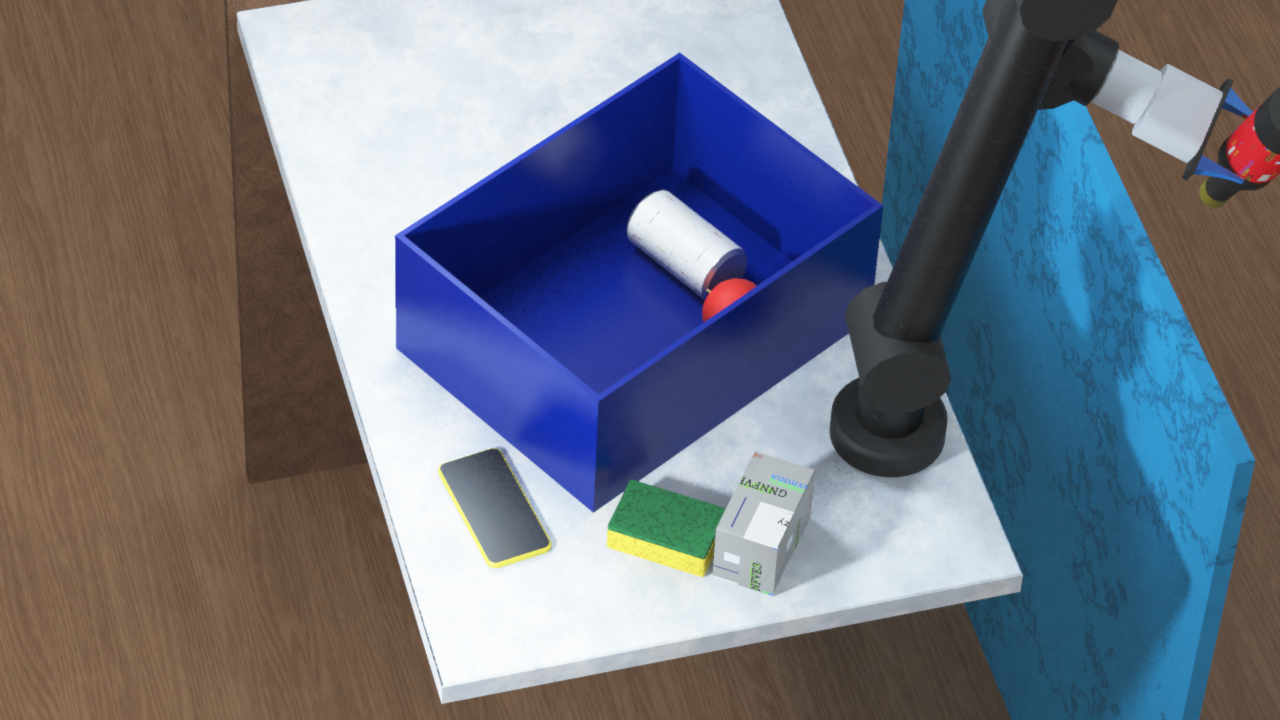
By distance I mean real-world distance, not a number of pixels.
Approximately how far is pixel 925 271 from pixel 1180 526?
0.457 metres

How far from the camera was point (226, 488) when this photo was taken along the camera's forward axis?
5469 mm

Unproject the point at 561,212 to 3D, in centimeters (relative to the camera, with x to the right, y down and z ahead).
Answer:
(-8.3, -15.5, 461.8)

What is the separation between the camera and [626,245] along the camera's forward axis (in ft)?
15.271

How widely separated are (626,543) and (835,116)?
1692 mm

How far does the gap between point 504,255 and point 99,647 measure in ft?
3.237

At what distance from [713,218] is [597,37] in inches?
11.98

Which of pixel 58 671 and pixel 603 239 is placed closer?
pixel 603 239

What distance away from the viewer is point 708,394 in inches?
174.77

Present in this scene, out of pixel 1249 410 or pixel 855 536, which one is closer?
pixel 855 536

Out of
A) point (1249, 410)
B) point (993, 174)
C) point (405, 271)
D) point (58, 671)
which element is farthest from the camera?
point (1249, 410)

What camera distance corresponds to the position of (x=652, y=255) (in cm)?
461.0

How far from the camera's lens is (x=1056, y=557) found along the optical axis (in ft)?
16.311

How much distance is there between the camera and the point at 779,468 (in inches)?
171.56

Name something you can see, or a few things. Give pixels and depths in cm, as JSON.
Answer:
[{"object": "sponge", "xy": [665, 528], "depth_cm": 435.4}, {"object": "phone", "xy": [494, 508], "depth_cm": 439.8}]

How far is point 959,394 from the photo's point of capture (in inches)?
206.47

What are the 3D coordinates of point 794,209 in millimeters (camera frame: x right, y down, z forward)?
(162, -158, 4592)

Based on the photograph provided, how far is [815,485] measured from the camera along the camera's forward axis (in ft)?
14.581
